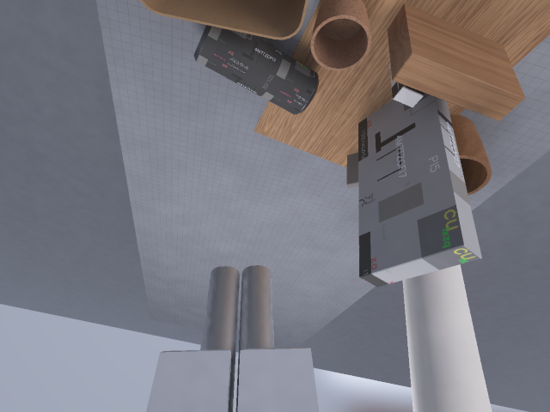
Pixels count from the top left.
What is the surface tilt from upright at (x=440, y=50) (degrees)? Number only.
0
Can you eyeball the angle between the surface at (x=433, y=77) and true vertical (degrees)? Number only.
90
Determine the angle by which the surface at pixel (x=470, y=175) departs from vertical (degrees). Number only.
2
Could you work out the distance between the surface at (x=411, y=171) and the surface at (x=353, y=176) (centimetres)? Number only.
14.0
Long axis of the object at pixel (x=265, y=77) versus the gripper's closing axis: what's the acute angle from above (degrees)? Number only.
29
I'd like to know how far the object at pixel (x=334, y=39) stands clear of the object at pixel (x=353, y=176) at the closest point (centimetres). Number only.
16.9
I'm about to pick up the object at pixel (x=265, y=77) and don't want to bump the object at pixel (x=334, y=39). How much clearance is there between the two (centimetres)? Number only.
2.8
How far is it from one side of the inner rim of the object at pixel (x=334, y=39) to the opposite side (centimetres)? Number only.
5.0
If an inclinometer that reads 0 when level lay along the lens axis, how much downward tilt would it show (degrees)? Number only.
35
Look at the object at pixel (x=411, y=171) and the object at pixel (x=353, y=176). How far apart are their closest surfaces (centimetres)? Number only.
3.6
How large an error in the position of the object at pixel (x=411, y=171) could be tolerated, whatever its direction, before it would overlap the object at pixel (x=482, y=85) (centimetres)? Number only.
2.6
